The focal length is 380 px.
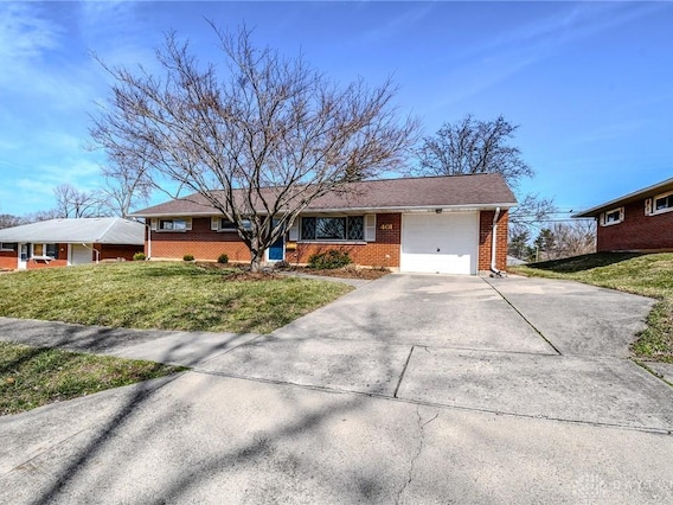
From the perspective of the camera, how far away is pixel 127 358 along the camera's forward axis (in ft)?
14.5

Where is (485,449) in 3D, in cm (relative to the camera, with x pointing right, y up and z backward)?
(95, -126, -246)

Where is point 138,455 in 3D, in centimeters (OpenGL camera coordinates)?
(-130, -133, -243)

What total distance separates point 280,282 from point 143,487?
778 centimetres

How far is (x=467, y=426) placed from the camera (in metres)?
2.76

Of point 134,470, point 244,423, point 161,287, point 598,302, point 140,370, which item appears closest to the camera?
point 134,470

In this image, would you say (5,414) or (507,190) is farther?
(507,190)

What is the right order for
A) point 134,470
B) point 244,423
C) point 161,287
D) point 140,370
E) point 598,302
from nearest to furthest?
1. point 134,470
2. point 244,423
3. point 140,370
4. point 598,302
5. point 161,287

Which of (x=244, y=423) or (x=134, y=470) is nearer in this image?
(x=134, y=470)

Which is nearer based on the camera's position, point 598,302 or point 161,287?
point 598,302

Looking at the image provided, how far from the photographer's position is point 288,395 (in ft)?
10.8

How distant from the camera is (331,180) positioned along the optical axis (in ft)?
34.7

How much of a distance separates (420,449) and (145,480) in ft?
5.54

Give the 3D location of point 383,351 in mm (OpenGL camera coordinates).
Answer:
(555, -1187, -4568)

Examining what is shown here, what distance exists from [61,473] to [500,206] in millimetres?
12476

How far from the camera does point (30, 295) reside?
8.99 metres

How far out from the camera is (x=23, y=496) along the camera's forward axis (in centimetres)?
206

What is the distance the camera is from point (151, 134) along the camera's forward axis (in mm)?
9336

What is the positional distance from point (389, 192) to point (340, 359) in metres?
12.4

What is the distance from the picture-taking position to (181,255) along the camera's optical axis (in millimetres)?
18400

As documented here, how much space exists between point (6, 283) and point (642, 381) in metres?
14.9

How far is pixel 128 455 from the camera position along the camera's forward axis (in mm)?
2432

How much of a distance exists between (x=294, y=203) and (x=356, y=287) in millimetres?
5749
